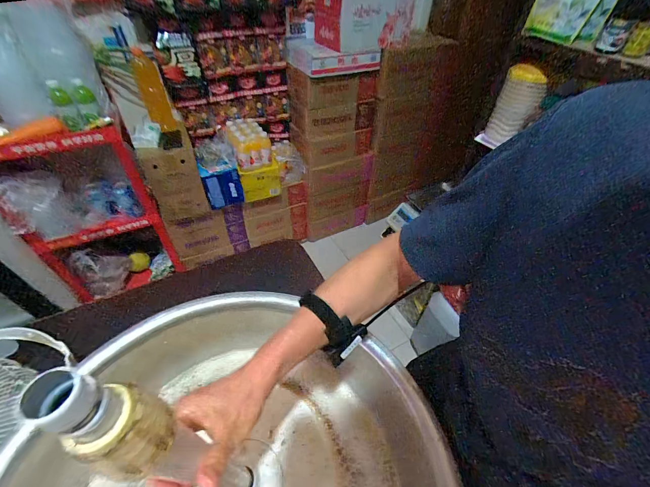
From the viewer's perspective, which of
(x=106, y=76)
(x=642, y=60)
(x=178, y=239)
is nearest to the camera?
(x=642, y=60)

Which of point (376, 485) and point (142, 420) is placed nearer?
point (142, 420)

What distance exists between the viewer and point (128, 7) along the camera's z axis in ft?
3.431

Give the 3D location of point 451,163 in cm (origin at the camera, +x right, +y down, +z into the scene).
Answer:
(49.8, -31.3, 116.9)

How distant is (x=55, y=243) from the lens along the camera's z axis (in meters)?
1.163

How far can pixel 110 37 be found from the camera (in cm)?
108.6

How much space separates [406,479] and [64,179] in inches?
53.57

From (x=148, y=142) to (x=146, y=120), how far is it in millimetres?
94

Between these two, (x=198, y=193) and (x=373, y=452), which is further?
(x=198, y=193)

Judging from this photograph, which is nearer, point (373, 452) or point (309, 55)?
point (373, 452)

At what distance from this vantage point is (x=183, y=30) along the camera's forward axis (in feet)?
3.769

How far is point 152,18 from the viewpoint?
1.101 metres

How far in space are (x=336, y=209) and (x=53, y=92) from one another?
124.5 centimetres

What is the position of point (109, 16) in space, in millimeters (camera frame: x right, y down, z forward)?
(-762, -801, 1049)

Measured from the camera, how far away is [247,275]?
0.937 m

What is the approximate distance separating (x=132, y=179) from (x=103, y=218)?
0.200 m

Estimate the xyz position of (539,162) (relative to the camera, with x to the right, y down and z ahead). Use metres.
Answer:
(0.661, -0.248, 0.915)

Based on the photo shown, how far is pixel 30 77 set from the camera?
0.898m

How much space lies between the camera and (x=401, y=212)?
1247 mm

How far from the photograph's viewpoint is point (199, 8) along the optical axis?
1.149 meters

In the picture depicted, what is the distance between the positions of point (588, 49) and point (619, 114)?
0.201m

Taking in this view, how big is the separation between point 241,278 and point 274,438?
19.79 inches

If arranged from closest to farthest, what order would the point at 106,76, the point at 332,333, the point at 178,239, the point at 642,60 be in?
the point at 332,333 → the point at 642,60 → the point at 106,76 → the point at 178,239
